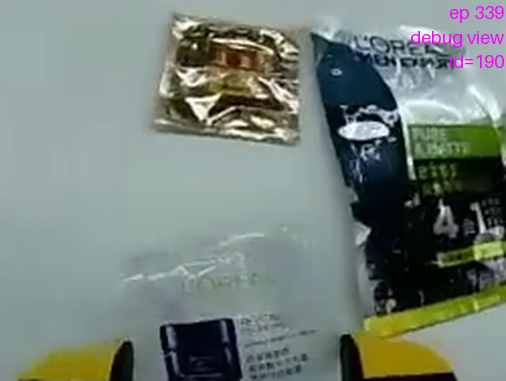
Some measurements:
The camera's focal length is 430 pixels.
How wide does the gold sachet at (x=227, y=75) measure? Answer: 63 millimeters.
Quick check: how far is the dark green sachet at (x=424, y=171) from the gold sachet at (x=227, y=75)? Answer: 103 millimeters.
